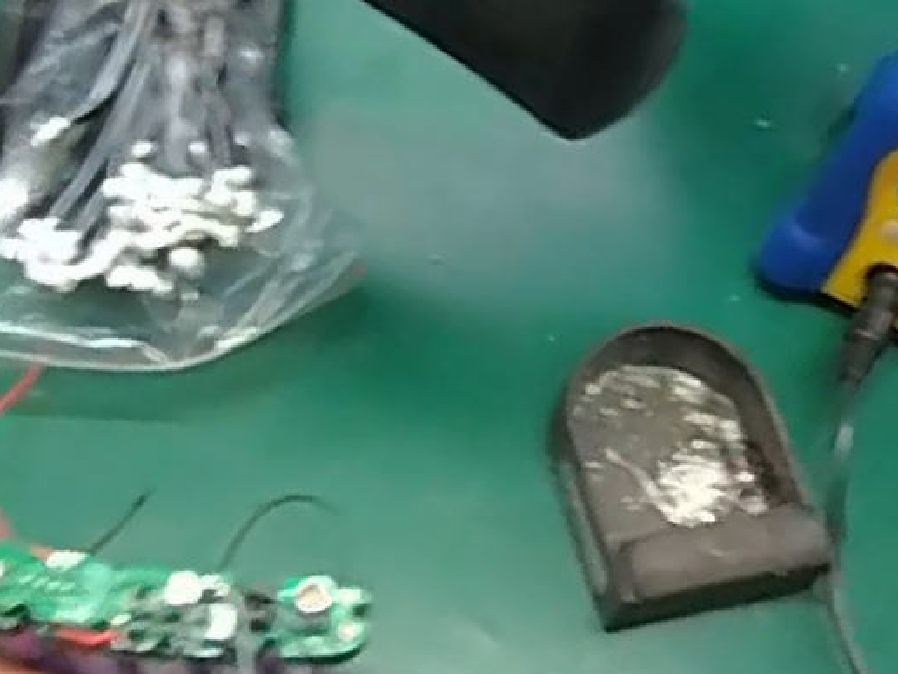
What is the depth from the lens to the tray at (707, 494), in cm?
43.7
